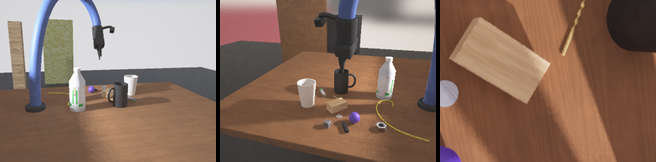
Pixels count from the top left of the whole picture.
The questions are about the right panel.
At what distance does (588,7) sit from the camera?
380 millimetres

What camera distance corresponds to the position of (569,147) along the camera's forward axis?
0.39 metres

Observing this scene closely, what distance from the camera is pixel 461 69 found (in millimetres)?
338

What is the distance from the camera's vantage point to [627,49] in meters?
0.40

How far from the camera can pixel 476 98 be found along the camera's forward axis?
0.35 metres

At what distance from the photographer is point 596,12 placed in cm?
38.4

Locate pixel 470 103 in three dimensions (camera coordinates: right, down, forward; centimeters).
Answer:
(-7.3, 2.1, 34.5)

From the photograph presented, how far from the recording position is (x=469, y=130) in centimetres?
34.8

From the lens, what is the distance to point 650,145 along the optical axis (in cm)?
42.8

